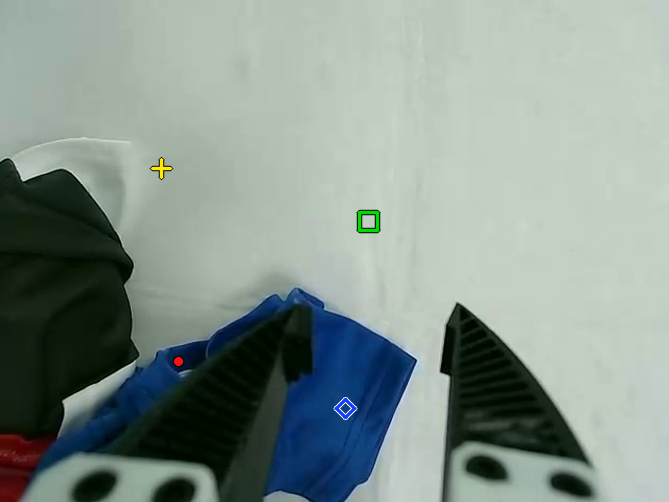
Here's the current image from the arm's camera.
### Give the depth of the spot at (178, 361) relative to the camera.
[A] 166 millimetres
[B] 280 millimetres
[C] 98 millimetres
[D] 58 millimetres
[B] 280 millimetres

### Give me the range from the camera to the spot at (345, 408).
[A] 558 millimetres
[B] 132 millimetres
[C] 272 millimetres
[C] 272 millimetres

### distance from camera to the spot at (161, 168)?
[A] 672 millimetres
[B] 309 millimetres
[B] 309 millimetres

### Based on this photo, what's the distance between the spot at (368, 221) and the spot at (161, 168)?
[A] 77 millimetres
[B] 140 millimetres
[B] 140 millimetres

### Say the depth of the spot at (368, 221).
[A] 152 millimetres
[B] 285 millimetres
[B] 285 millimetres

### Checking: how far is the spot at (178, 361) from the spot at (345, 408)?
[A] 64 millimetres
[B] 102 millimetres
[B] 102 millimetres

